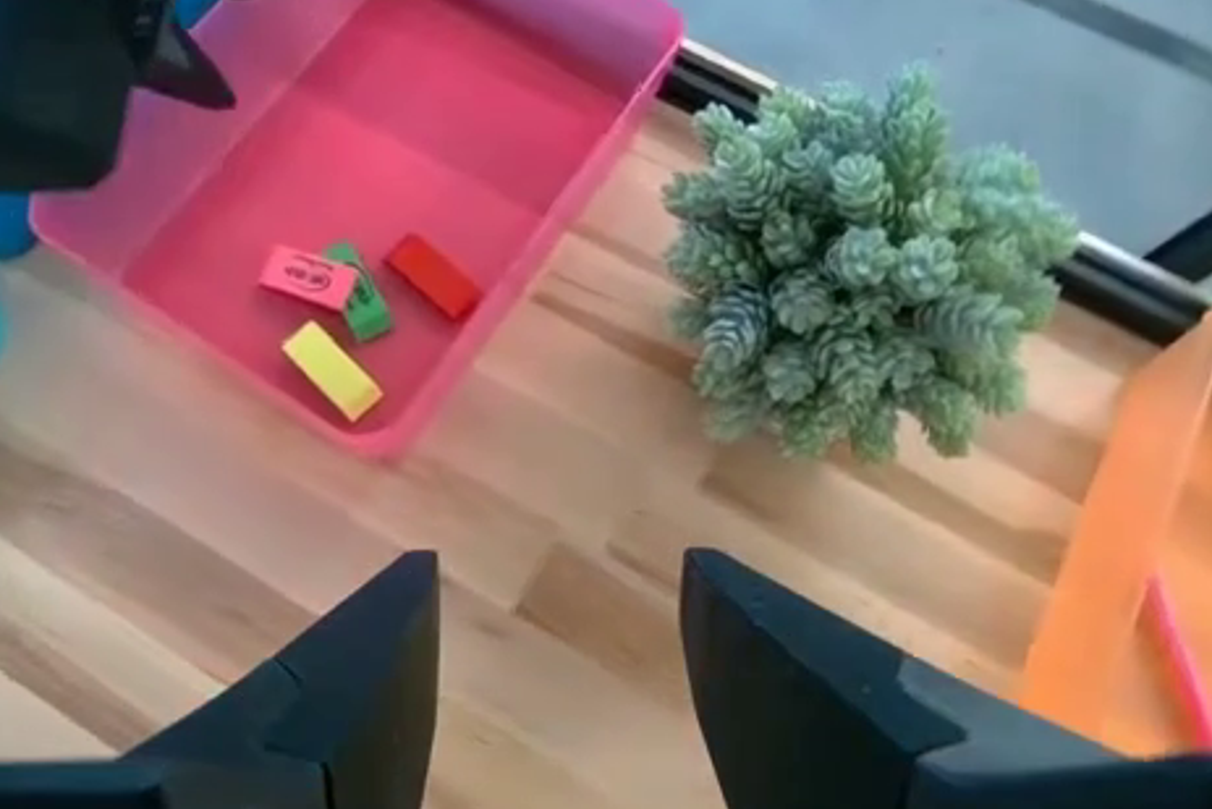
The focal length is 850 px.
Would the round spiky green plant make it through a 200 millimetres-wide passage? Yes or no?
Yes
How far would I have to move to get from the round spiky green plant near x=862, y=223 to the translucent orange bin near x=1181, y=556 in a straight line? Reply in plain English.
Somewhere around 249 millimetres.
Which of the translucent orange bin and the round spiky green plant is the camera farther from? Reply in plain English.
Probably the translucent orange bin.
